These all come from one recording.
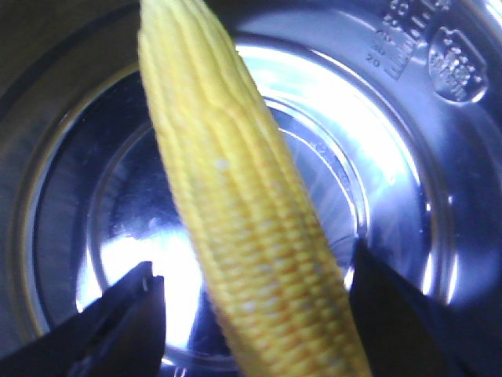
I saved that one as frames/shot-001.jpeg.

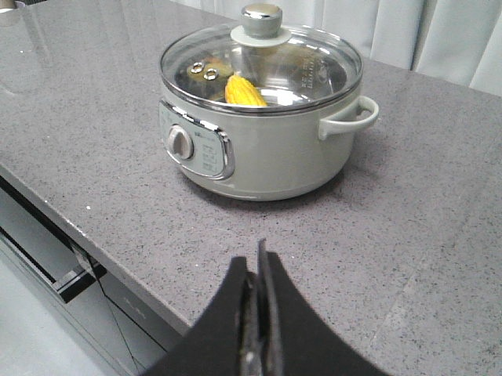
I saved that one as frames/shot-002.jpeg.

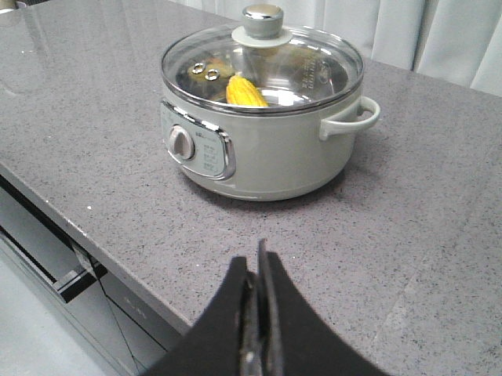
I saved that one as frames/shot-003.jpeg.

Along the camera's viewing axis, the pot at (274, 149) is 39.7cm out.
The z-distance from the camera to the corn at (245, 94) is 49.3cm.
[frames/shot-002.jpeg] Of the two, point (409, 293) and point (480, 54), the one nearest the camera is point (409, 293).
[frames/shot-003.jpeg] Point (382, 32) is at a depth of 73.4cm.
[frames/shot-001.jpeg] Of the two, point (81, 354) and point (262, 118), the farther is point (262, 118).
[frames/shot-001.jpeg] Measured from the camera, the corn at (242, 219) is 10.3cm away.
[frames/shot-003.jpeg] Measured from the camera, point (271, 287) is 9.2cm away.
